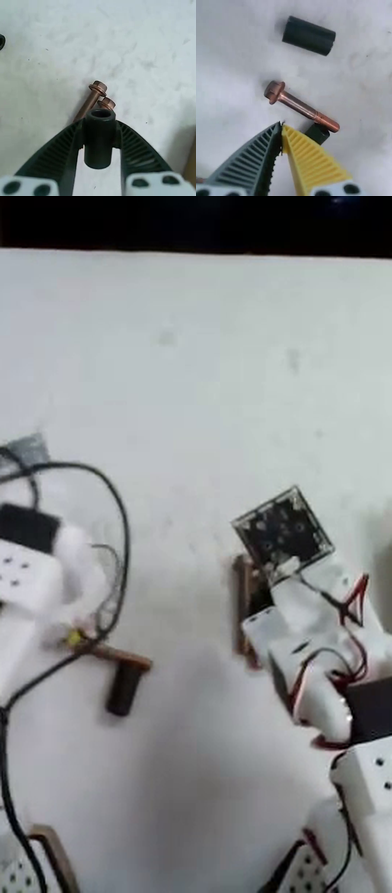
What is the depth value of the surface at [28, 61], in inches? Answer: 7.9
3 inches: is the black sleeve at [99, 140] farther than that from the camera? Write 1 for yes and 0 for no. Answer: 1
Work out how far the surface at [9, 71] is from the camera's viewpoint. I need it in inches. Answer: 7.7
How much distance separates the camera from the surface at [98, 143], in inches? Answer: 4.9
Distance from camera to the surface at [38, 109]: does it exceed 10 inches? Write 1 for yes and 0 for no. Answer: 0
